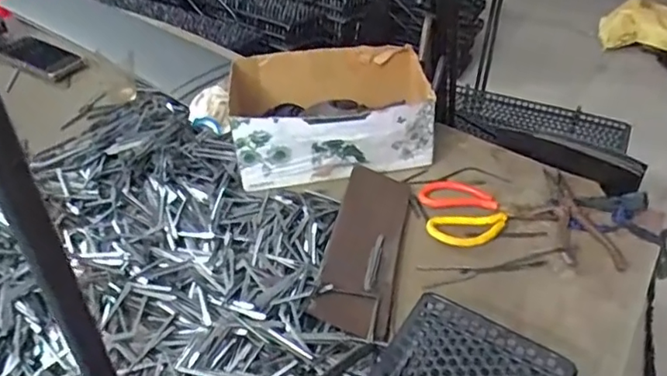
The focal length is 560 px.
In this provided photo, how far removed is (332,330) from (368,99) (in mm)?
463

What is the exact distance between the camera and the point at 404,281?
0.65 meters

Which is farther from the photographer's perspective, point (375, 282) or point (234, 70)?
point (234, 70)

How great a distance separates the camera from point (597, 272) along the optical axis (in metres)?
0.64

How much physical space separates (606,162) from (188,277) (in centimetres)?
56.1

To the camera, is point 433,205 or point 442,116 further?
point 442,116

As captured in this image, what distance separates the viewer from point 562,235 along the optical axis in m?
0.69

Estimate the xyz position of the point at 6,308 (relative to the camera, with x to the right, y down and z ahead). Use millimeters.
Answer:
(-350, 128, 597)

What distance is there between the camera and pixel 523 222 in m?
0.72

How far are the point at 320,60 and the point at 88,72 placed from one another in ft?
1.47

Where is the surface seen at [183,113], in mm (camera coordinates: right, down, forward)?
(-250, -123, 929)

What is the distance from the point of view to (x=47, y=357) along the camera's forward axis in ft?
1.85

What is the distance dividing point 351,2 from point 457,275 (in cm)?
111.8

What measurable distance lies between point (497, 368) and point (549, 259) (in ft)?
0.75

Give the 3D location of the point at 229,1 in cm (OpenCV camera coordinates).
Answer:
(-26.3, -47.4, 141.7)

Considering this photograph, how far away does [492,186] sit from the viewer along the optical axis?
2.553ft

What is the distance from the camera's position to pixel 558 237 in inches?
27.09

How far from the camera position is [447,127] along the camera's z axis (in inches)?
34.80

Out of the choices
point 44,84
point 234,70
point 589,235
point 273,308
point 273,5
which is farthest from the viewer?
point 273,5

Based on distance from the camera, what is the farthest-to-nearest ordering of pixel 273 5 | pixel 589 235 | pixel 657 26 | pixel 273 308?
pixel 657 26 > pixel 273 5 > pixel 589 235 > pixel 273 308

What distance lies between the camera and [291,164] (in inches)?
30.58

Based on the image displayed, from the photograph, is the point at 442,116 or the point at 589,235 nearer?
the point at 589,235

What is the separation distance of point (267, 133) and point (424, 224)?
238mm
